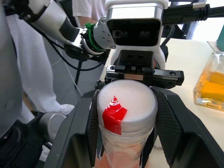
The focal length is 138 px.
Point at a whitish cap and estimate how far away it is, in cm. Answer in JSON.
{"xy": [125, 104], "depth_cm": 8.2}
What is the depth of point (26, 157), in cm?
32.2
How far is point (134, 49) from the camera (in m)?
0.14
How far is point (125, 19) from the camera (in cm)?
9.8
